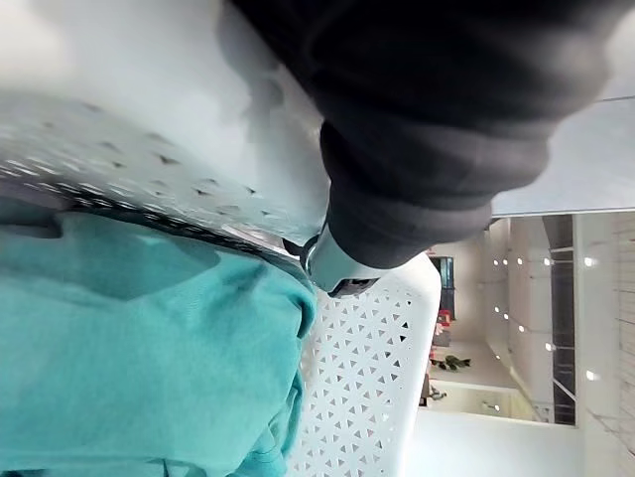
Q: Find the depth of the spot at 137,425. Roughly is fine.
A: 11 cm, roughly.
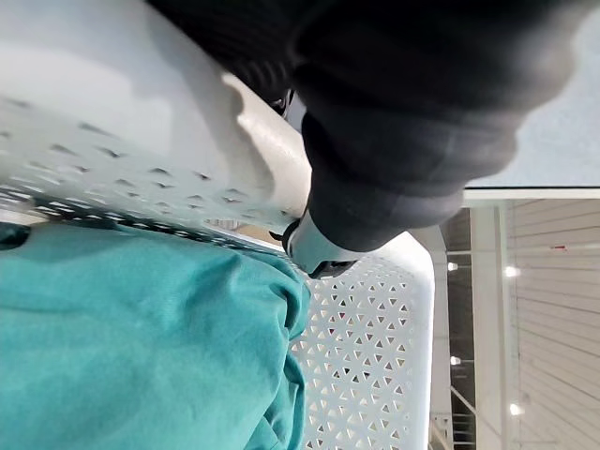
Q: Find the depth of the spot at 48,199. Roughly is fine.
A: 10 cm, roughly.
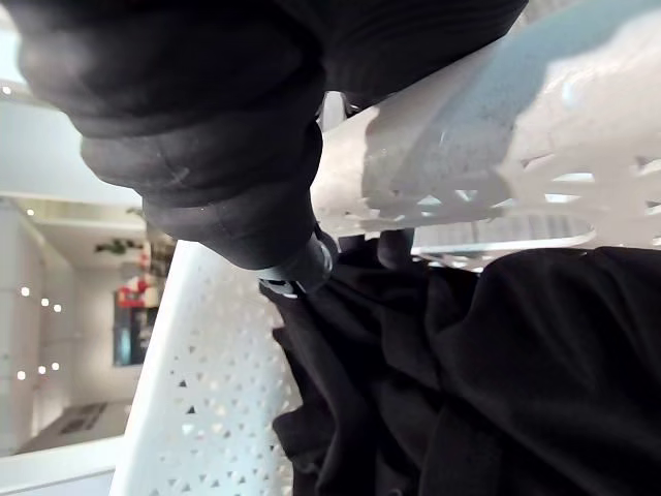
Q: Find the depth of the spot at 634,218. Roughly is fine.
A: 6 cm, roughly.
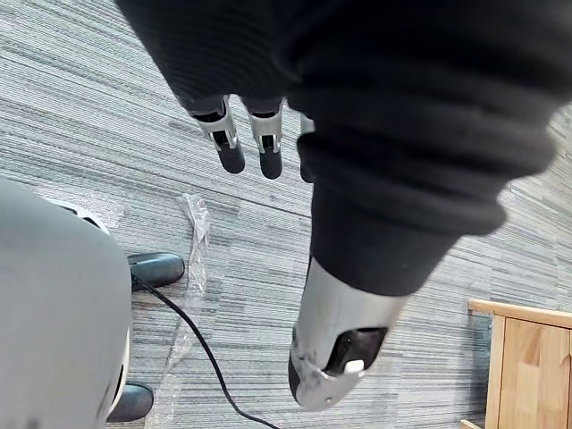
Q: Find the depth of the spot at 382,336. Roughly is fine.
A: 8 cm, roughly.
